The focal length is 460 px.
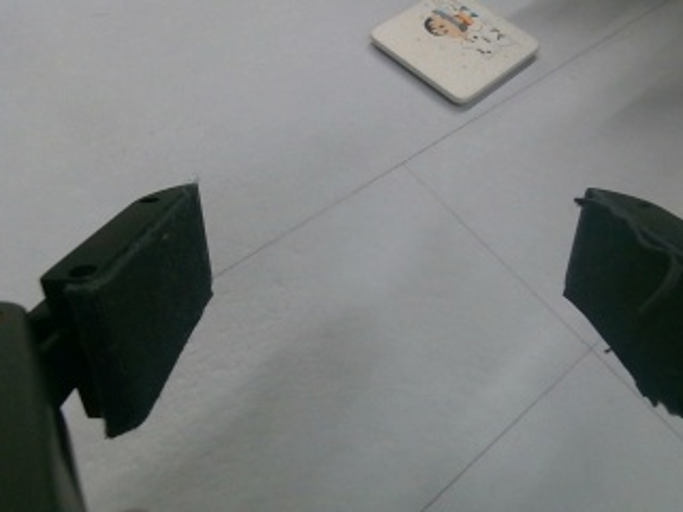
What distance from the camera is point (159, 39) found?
0.678 ft

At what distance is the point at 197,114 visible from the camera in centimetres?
18.6

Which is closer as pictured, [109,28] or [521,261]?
[521,261]

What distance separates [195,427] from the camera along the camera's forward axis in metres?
0.13

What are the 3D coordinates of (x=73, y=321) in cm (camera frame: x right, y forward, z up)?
(-4.0, 7.1, -1.0)

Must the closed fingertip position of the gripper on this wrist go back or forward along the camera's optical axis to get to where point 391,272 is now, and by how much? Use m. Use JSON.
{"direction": "forward", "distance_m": 0.047}

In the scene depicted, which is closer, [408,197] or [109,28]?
[408,197]

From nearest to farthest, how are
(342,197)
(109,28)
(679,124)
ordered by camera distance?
1. (342,197)
2. (679,124)
3. (109,28)

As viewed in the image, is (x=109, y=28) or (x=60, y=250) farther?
(x=109, y=28)

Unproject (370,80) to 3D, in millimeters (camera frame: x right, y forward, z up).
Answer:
(12, 197, 75)

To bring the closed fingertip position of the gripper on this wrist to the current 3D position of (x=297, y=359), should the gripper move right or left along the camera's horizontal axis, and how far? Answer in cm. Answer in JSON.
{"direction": "left", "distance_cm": 2.2}

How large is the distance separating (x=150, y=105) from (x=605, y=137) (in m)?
0.18

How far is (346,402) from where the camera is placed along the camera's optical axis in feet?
0.44

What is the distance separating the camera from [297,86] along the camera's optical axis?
0.638ft

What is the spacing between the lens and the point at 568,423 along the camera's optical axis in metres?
0.13

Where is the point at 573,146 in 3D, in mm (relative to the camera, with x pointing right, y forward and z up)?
(93, 182, 44)

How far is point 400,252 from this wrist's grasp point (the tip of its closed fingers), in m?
0.05

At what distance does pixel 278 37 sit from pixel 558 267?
0.506ft

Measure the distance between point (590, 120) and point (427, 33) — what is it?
0.261 feet

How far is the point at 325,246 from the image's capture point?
159 mm

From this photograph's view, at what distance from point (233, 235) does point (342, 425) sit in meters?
0.07

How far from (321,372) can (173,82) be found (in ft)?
0.45

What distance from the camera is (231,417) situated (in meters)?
0.13

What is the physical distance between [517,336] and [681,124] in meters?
0.13

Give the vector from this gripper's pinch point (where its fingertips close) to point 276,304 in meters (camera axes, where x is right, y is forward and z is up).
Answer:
(-0.029, 0.041, -0.020)

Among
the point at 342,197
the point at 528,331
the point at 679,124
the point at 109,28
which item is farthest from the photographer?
the point at 109,28

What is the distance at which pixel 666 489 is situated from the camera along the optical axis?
124 mm
